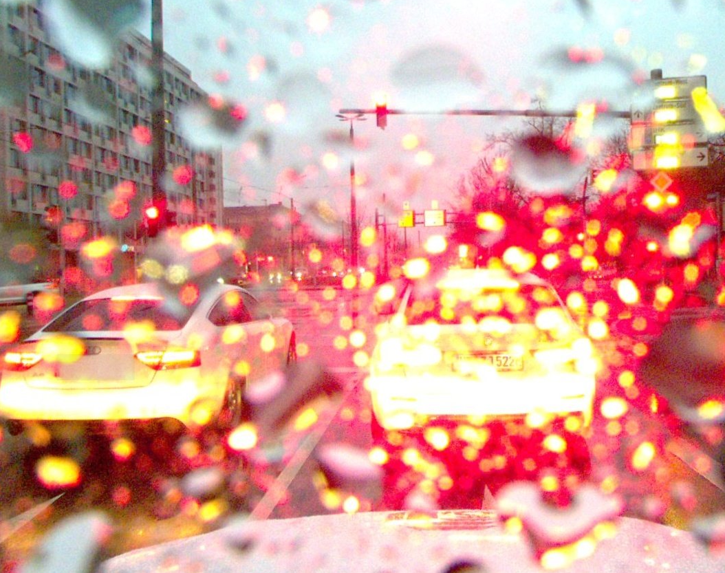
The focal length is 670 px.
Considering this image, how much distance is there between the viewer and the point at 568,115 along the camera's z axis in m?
16.0

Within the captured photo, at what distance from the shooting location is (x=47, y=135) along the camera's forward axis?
69072 millimetres

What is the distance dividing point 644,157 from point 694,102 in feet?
5.69

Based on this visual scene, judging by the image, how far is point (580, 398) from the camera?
15.8 feet

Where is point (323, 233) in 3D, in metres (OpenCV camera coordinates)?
(-2.65, -3.91, 49.51)

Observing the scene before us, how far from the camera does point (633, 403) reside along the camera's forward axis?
15.3 ft

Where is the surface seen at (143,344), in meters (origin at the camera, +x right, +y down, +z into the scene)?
(-1.69, 0.44, 5.49)

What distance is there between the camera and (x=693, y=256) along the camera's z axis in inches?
2887

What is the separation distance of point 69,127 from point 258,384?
245 ft

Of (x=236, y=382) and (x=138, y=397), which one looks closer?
(x=138, y=397)

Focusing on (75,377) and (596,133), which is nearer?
(75,377)

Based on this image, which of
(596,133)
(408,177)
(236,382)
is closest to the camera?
(236,382)

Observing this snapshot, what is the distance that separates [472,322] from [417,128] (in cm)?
6497

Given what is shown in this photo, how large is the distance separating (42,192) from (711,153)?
66654mm

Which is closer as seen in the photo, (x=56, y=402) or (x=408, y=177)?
(x=56, y=402)

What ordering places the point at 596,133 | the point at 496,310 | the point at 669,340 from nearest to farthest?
the point at 496,310 < the point at 669,340 < the point at 596,133

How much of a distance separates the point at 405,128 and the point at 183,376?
212 ft

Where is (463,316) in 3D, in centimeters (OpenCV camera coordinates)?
(77, 21, 496)

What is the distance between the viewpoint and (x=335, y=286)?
4535cm

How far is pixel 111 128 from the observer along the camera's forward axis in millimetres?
81613

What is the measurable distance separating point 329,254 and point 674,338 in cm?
3856

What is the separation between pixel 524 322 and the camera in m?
4.92

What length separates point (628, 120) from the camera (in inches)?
613
